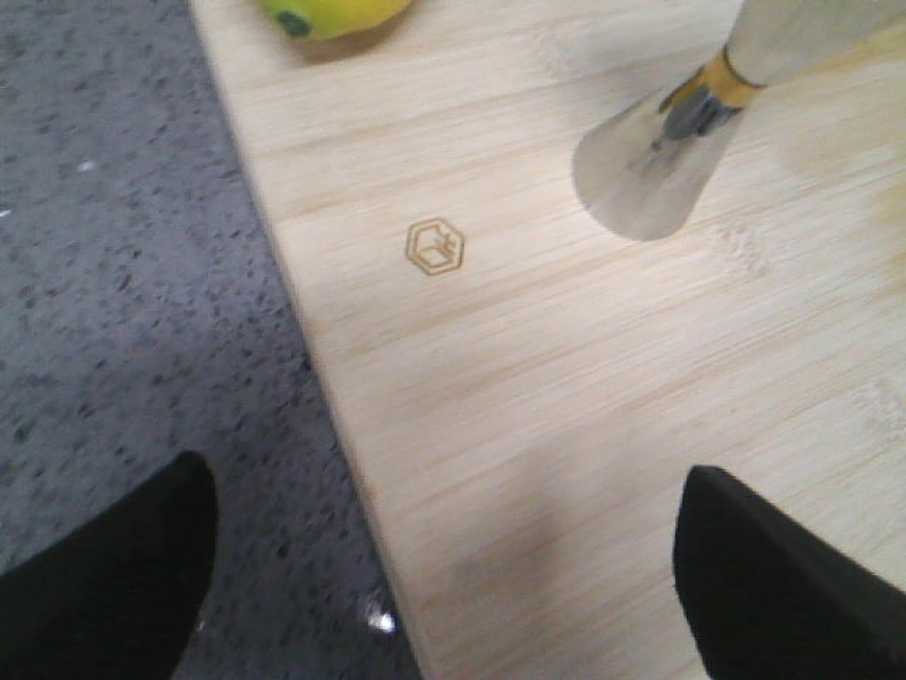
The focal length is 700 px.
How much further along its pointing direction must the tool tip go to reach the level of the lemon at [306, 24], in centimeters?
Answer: 9.5 centimeters
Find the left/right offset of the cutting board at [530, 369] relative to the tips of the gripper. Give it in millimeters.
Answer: Right by 22 millimeters
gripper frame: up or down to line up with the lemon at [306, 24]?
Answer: Up
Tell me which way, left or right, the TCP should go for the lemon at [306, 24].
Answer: Left
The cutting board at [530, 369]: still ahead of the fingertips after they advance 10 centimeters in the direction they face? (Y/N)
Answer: N
